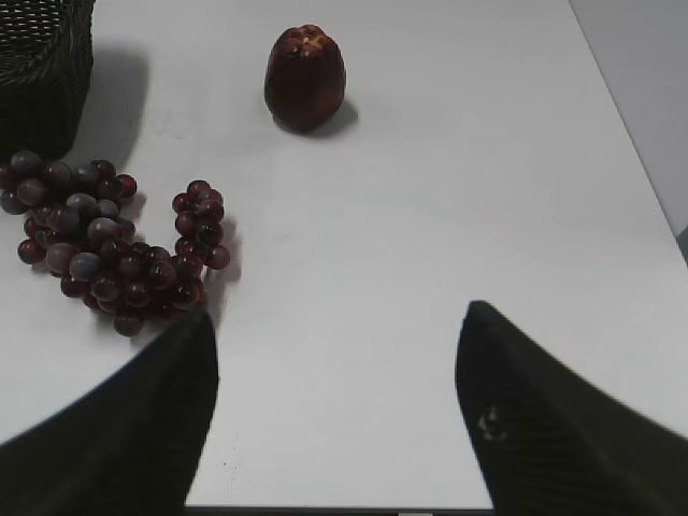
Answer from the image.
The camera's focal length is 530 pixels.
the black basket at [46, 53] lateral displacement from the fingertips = 22.1 centimetres to the left
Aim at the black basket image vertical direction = up
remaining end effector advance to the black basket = 34.0 centimetres
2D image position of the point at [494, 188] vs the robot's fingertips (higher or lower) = higher
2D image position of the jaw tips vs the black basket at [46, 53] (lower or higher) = lower
